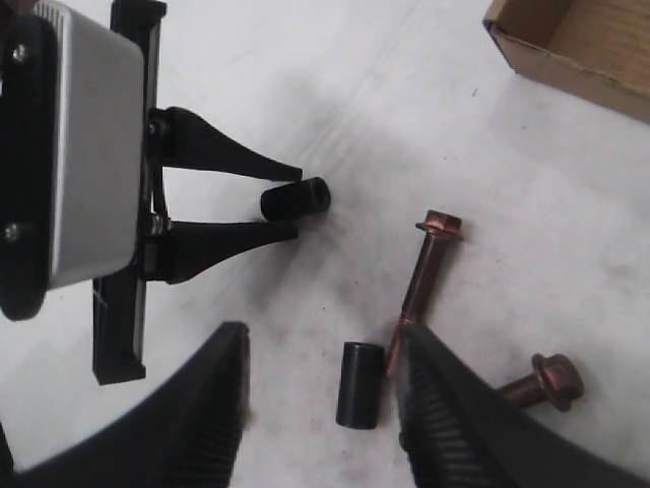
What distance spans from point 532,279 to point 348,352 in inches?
3.27

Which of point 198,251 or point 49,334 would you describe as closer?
point 198,251

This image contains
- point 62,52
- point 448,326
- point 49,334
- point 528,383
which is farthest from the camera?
point 49,334

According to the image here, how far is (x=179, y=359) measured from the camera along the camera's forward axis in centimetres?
29.9

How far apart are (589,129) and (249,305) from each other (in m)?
0.186

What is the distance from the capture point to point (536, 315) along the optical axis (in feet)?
0.645

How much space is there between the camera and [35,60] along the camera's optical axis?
0.125m

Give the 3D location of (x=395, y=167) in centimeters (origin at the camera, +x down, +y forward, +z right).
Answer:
(-2.7, 24.4, 3.4)

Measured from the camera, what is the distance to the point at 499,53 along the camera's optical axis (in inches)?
8.89

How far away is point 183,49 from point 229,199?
0.131 meters

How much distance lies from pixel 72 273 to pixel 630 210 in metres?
0.187

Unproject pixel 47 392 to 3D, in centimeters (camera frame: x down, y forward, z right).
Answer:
(12.5, 36.8, -20.4)

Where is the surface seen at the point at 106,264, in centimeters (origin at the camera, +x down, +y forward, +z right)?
(1.2, 13.5, -5.9)

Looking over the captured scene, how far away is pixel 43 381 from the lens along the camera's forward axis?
37.3 centimetres

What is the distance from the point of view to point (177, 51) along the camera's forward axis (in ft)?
1.187

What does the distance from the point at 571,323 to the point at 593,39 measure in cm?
11.3

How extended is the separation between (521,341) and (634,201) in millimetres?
67

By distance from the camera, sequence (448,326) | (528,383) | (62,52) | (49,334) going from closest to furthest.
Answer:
1. (62,52)
2. (528,383)
3. (448,326)
4. (49,334)

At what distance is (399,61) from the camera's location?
0.255m

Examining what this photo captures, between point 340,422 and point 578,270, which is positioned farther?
point 340,422

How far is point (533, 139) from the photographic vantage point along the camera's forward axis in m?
0.210

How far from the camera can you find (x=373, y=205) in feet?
0.810

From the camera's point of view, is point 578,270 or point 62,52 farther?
point 578,270
